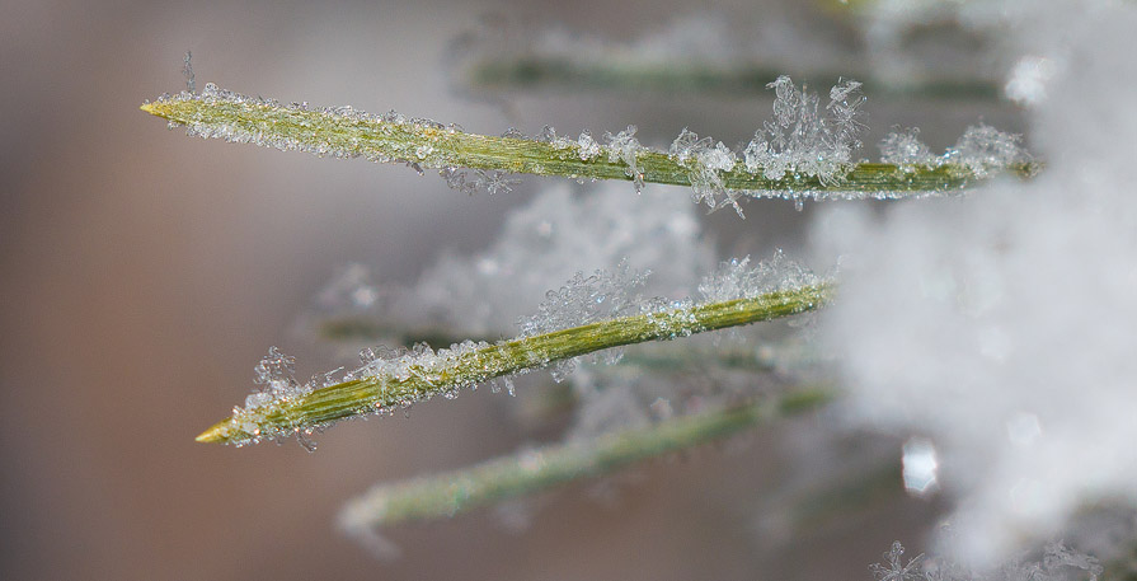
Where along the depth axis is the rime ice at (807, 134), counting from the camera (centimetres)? 2.9
